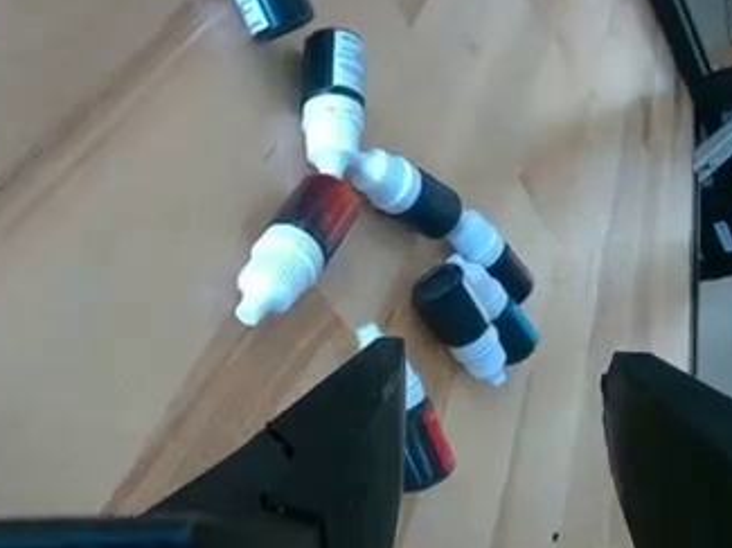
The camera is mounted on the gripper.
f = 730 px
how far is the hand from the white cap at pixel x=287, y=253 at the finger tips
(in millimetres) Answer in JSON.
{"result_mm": 82}
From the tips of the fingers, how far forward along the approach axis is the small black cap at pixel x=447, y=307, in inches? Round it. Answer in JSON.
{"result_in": 5}
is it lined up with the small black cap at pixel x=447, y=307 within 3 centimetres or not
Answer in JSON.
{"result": false}
